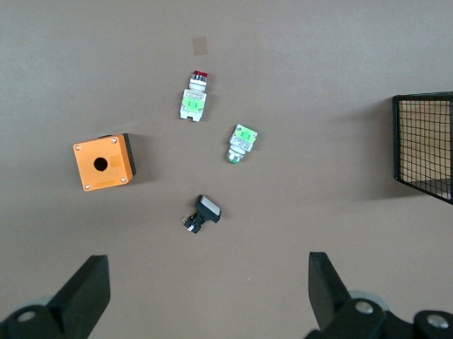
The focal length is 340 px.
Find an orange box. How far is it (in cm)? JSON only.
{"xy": [104, 158], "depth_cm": 53.0}
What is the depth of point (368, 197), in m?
0.629
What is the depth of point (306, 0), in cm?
58.3
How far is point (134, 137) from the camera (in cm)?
59.0
